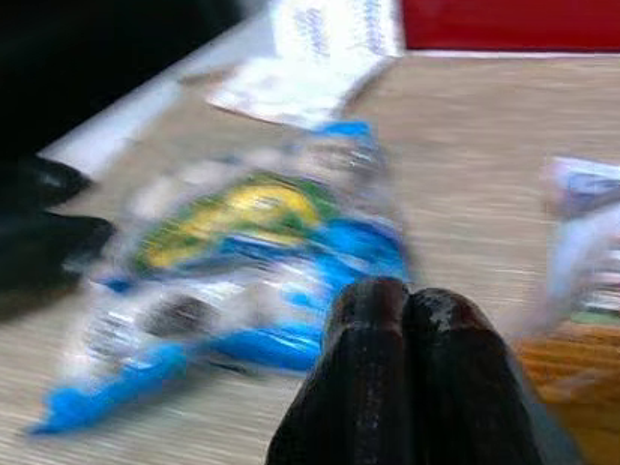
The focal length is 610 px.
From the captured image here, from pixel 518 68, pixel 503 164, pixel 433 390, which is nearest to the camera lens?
pixel 433 390

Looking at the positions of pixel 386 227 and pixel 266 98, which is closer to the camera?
pixel 386 227

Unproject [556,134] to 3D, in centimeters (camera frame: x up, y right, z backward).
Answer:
(3.8, 9.4, -22.6)

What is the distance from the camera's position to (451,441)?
6.1 centimetres

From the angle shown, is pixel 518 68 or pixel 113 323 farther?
pixel 518 68

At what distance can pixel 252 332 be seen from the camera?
0.157m

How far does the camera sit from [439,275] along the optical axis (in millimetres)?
174

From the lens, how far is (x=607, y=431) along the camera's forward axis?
0.103 meters

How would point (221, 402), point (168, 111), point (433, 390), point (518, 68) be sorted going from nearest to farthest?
point (433, 390)
point (221, 402)
point (518, 68)
point (168, 111)

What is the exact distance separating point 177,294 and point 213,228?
1.16 inches

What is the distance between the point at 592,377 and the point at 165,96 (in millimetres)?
301

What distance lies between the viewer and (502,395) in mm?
64

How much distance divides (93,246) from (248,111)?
121 mm

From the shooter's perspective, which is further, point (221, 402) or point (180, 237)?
point (180, 237)

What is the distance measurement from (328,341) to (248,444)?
7.2 cm

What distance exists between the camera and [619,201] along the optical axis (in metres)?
0.155

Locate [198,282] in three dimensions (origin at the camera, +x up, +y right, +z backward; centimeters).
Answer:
(-1.4, -3.1, -16.9)

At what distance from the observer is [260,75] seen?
32.8 centimetres

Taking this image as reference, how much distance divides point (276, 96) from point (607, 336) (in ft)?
0.733

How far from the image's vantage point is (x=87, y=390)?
6.36 inches

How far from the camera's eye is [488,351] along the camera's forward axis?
0.071 meters

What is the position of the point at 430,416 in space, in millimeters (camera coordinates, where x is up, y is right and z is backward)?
(-21, 14, -67)

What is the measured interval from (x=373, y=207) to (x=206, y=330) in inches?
2.85
